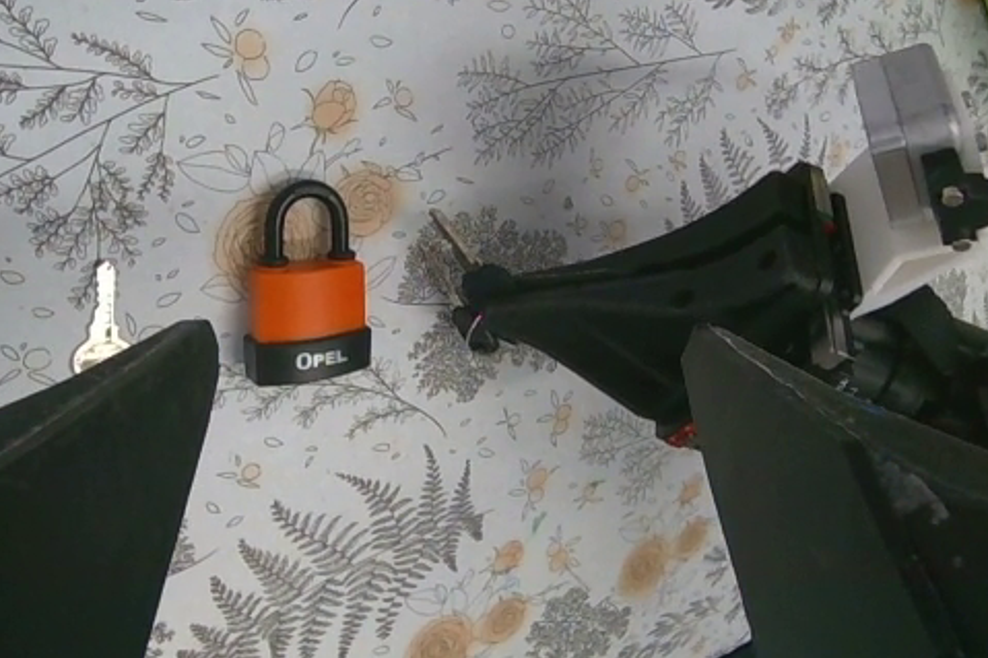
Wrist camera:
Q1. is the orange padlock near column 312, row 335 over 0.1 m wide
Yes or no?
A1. no

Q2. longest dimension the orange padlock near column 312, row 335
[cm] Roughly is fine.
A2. 7 cm

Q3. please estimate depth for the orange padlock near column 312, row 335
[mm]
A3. 291 mm

